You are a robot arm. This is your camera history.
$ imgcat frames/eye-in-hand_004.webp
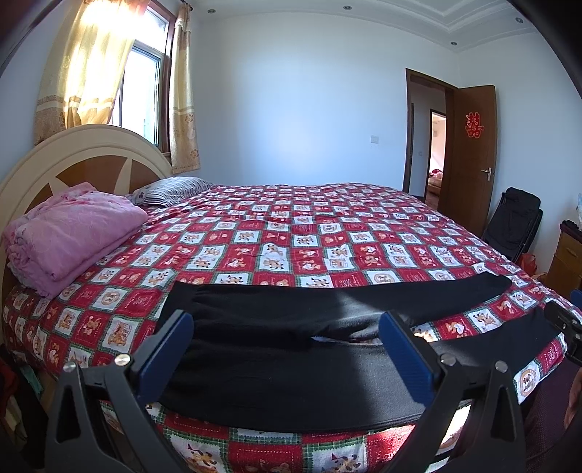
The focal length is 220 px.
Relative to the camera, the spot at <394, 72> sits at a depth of 1787 millimeters.
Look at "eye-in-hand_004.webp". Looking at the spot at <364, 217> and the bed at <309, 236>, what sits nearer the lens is the bed at <309, 236>.
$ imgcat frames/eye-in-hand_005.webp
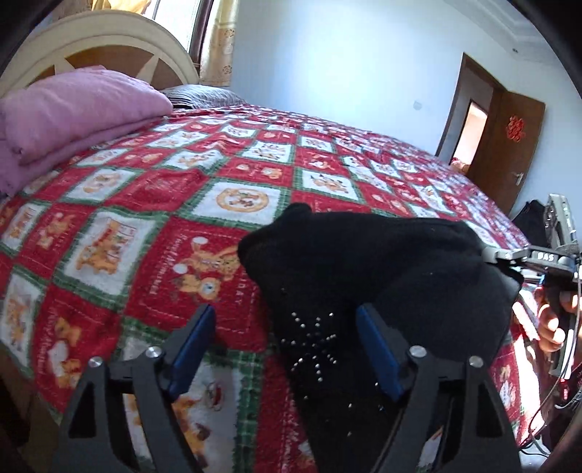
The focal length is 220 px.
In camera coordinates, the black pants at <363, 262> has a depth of 122 millimeters.
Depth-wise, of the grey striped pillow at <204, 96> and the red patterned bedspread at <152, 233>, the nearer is the red patterned bedspread.
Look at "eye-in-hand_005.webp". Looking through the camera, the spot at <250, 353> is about 115 millimeters away.
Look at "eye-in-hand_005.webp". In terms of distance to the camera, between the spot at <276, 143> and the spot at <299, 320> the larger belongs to the spot at <276, 143>.
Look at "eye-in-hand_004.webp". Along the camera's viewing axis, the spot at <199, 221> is 862 millimeters out.
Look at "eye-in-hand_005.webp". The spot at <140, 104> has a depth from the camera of 399 millimeters.
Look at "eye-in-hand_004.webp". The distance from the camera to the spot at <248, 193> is 1364 millimeters.
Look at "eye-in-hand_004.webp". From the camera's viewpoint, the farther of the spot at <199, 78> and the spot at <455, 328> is the spot at <199, 78>.
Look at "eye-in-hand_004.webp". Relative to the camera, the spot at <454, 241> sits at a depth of 703 millimeters.
